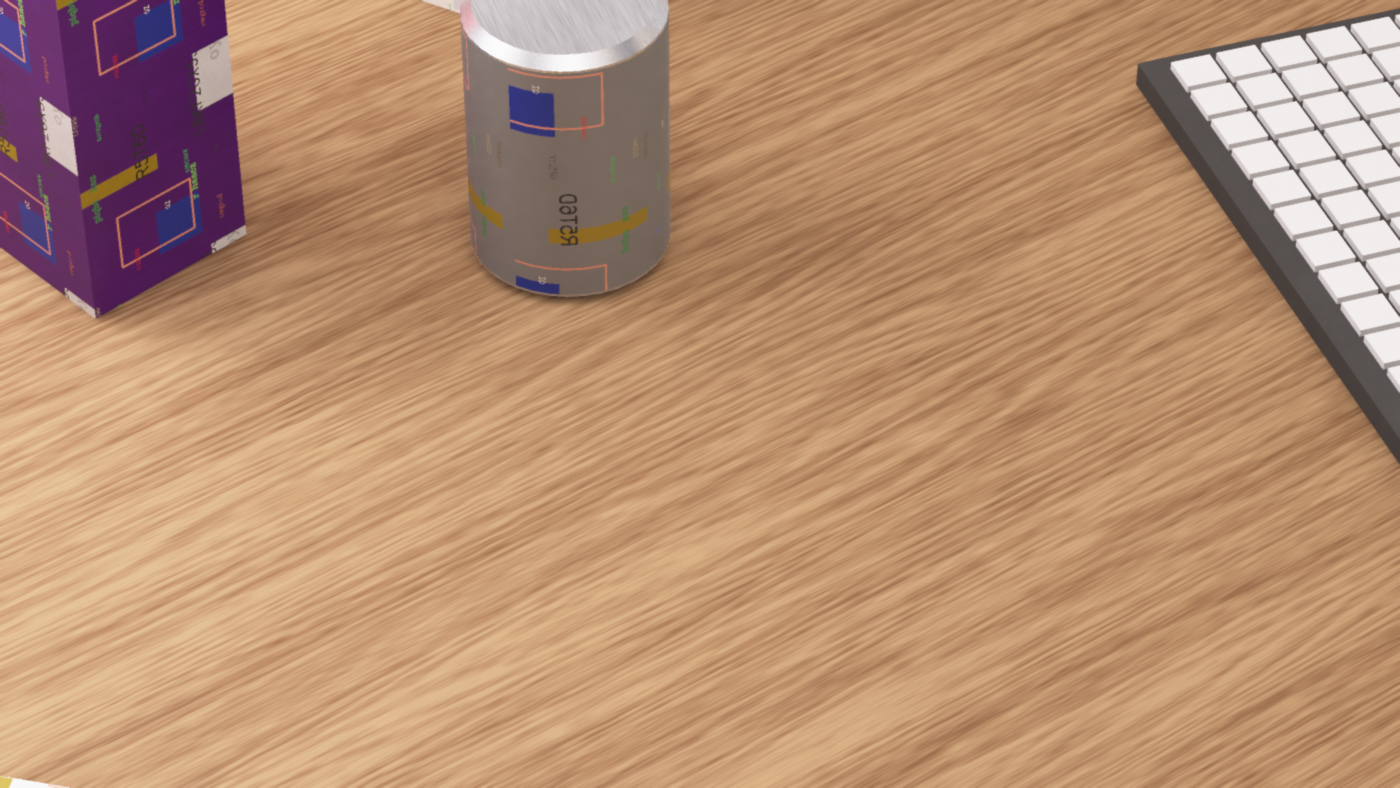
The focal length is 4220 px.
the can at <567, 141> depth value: 4.9 feet.
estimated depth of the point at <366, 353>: 5.0 feet.
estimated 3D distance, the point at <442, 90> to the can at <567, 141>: 0.5 feet.
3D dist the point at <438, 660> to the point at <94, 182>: 0.7 feet.
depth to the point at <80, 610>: 4.6 feet.
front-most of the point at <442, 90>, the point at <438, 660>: The point at <438, 660>.
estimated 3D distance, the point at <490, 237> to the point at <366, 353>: 0.2 feet.
